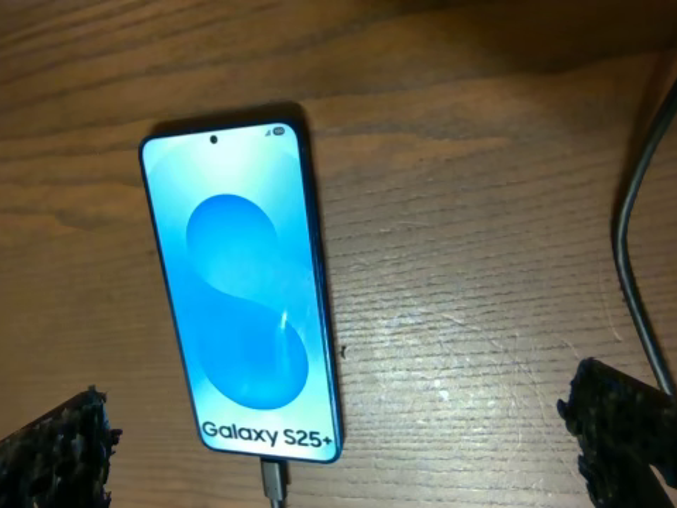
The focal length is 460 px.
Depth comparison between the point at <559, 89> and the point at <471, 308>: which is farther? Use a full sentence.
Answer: Seen from the camera, of the point at <559, 89> and the point at <471, 308> the further one is the point at <471, 308>.
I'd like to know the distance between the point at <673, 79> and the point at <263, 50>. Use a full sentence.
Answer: A string stretched from the point at <673, 79> to the point at <263, 50> would measure 14.0 cm.
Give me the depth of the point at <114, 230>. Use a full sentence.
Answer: From the viewpoint of this photo, the point at <114, 230> is 21.2 cm away.
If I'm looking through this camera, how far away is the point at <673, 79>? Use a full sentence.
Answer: The depth of the point at <673, 79> is 14.9 cm.
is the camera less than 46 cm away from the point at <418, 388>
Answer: Yes.
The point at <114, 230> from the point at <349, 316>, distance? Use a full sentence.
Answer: The actual distance between the point at <114, 230> and the point at <349, 316> is close to 11.8 cm.
